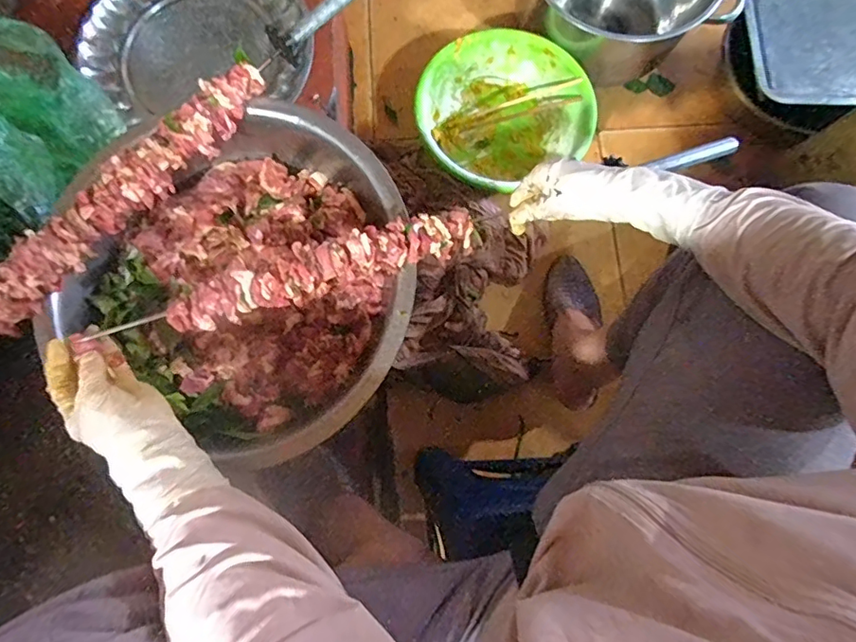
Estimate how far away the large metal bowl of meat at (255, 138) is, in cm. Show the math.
Endpoints: (35, 319), (409, 317)
Actual span ≈ 44.5 cm
Span in pixels = √((409 − 35)² + (319 − 317)²) = 374 px
Focal length ≈ 530 px
Depth = focal length × actual span / span in pixels = 530 × 44.5 / 374 = 63.1 cm
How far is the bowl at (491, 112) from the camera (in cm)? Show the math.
Endpoints: (413, 112), (598, 112)
Actual span ≈ 31.4 cm
Span in pixels = 598 − 413 = 185 px
Depth = focal length × actual span / span in pixels = 530 × 31.4 / 185 = 90.0 cm
